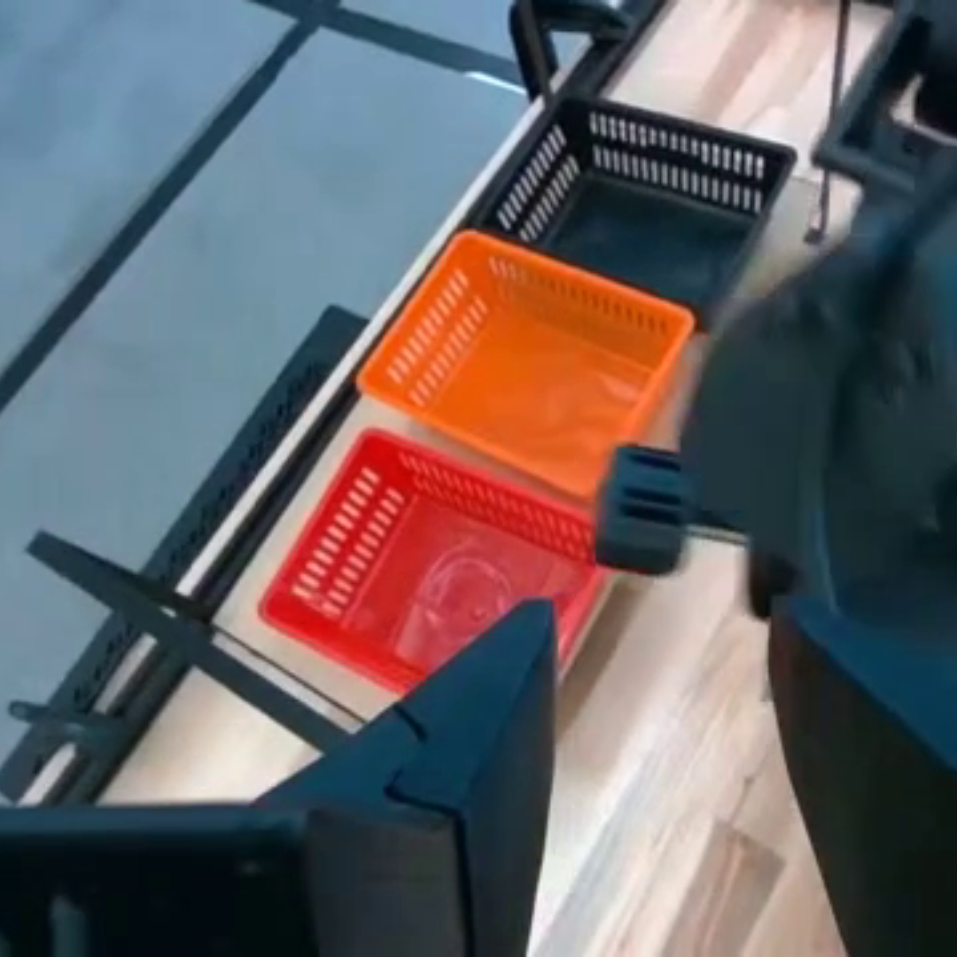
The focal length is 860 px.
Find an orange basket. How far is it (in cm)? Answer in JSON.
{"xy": [530, 349], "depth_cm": 53.0}
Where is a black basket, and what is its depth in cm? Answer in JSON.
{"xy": [636, 195], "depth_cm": 55.6}
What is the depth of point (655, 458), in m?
0.321
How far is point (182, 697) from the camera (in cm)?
52.6
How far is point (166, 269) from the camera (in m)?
1.822
